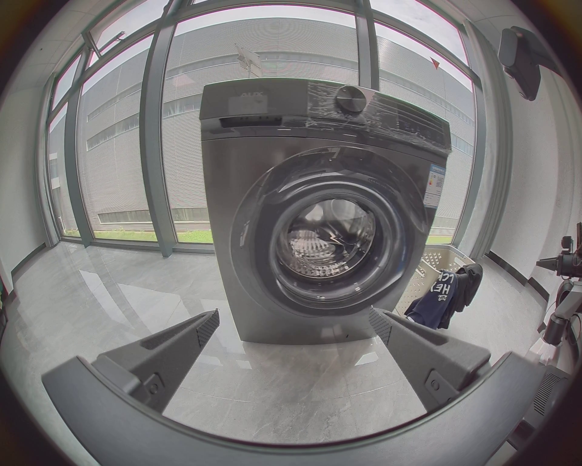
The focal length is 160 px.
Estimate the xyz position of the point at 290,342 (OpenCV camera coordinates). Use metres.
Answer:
(0.000, 0.439, 0.556)

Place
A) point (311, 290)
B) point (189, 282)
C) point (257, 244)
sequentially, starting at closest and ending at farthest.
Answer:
1. point (257, 244)
2. point (311, 290)
3. point (189, 282)

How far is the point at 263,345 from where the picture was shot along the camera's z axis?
0.570 m

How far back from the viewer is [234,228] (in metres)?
0.313

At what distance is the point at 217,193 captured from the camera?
31.5 centimetres

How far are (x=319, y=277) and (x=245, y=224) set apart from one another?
0.291m

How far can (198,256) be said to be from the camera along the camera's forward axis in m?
1.140

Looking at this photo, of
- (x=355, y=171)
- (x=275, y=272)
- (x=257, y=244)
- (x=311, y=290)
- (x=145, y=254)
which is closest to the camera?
(x=355, y=171)

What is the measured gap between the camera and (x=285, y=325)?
0.499m

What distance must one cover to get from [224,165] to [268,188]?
10.7 centimetres

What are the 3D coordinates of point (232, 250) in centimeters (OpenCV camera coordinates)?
(-12.7, 3.9, 33.4)

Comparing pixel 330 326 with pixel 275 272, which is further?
pixel 330 326

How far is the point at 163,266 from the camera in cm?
98.6

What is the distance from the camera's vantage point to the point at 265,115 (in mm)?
244

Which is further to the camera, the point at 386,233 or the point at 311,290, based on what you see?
the point at 311,290

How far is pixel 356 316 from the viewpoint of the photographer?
0.489 meters

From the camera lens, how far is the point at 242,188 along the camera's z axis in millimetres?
312

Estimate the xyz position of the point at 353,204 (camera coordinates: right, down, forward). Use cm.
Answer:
(14.6, -6.6, 34.9)

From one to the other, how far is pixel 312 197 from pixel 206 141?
24.7 centimetres

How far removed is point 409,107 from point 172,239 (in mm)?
1590

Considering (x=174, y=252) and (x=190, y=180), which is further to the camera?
(x=174, y=252)

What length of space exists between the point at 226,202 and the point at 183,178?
1.008 m

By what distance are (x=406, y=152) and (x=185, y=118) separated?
1.293 meters
